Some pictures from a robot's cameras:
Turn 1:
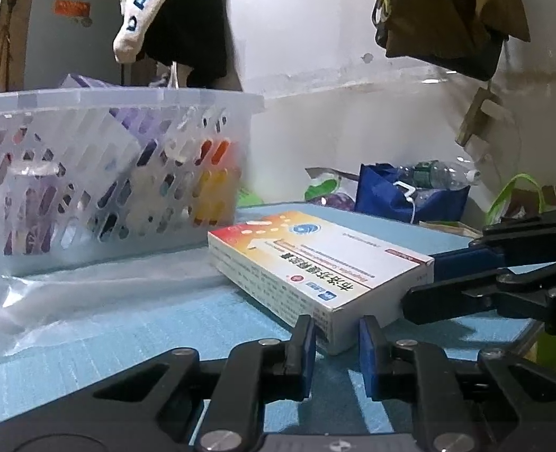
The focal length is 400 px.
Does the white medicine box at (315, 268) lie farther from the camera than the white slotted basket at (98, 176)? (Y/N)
N.

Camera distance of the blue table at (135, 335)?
7.2 inches.

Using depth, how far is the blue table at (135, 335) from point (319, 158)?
40.7 inches.

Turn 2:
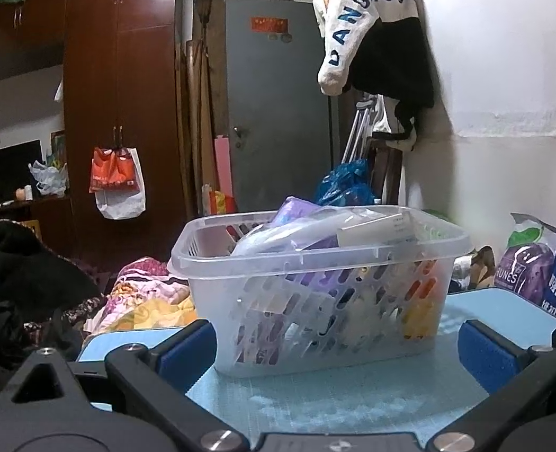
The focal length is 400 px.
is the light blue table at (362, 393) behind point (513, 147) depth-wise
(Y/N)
N.

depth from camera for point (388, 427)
10.9 inches.

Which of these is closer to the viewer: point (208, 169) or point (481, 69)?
Point (481, 69).

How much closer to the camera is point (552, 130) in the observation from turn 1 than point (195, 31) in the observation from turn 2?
81.2 inches.

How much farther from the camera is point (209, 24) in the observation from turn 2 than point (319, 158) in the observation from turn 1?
59.5 inches.

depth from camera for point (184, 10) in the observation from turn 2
104.4 inches.

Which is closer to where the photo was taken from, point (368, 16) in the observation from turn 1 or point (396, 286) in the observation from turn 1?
Point (396, 286) in the observation from turn 1.

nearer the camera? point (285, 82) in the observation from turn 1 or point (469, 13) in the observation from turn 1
Point (469, 13) in the observation from turn 1.

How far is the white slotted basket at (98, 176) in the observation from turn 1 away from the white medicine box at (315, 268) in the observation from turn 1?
7.6 inches.

